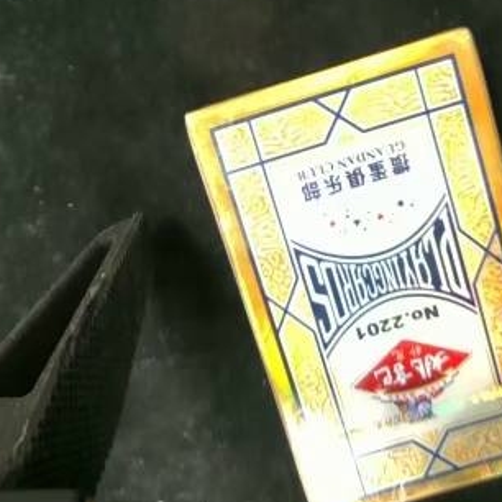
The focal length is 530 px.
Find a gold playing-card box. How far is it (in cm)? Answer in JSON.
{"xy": [350, 155], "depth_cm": 11.0}
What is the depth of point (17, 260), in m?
0.13
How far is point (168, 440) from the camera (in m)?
0.14
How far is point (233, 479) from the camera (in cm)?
13.6
